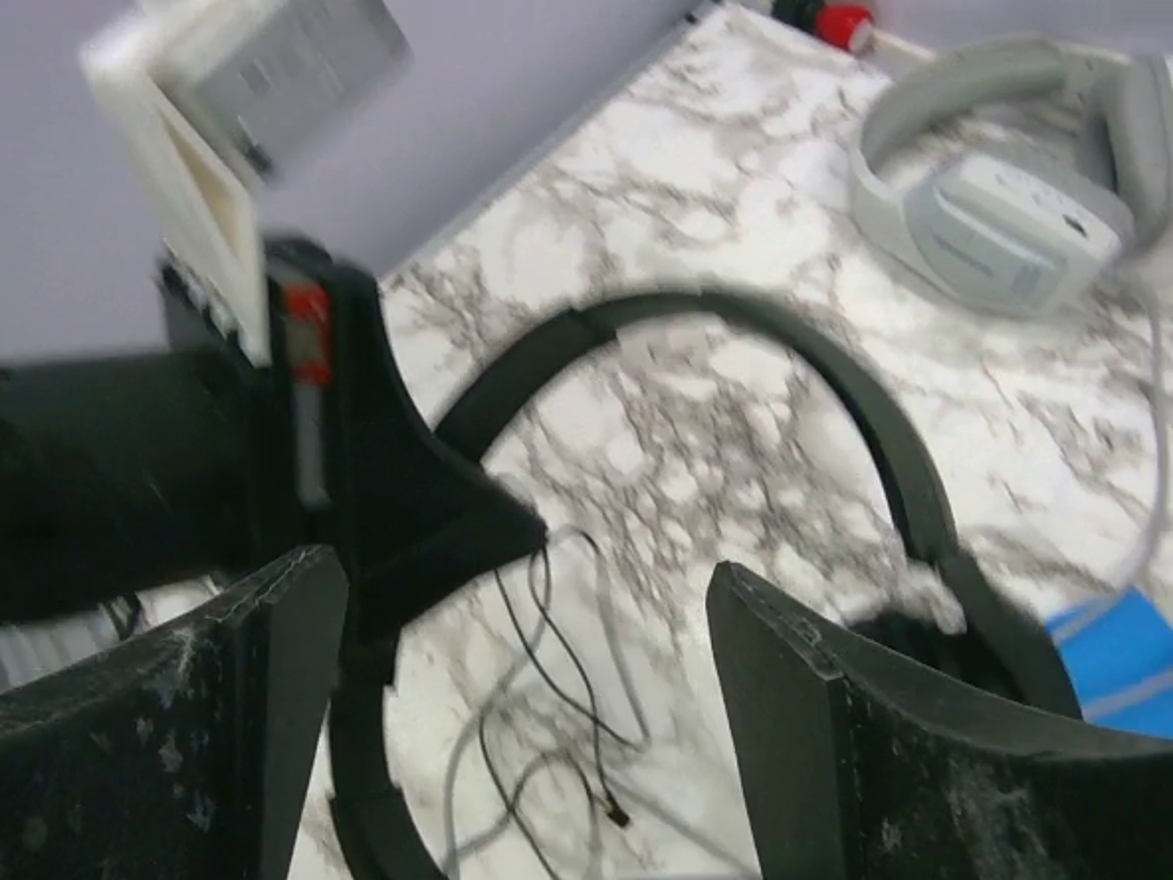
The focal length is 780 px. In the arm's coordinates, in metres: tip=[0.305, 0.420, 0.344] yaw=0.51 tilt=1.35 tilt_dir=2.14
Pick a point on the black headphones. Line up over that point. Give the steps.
Black headphones: at (1003, 653)
Where the gripper would land: (687, 772)
Gap right in the picture: about 0.087 m
Gap up in the picture: about -0.015 m (as if seen from straight overhead; perspective puts the point's pixel above the landing spot)
Picture right, in the arm's axes = (cos(yaw), sin(yaw)) = (cos(0.51), sin(0.51)) = (0.873, 0.488)
Picture up, in the arm's axes = (-sin(yaw), cos(yaw)) = (-0.488, 0.873)
Move = gap right * picture right + gap up * picture up = 0.087 * (0.873, 0.488) + (-0.015) * (-0.488, 0.873) = (0.083, 0.029) m
Target = tip + move = (0.305, 0.420) + (0.083, 0.029) = (0.388, 0.449) m
Length of the move = sqrt(0.083^2 + 0.029^2) = 0.088 m
Lined up already (within 0.02 m)? 0.088 >= 0.02, so no
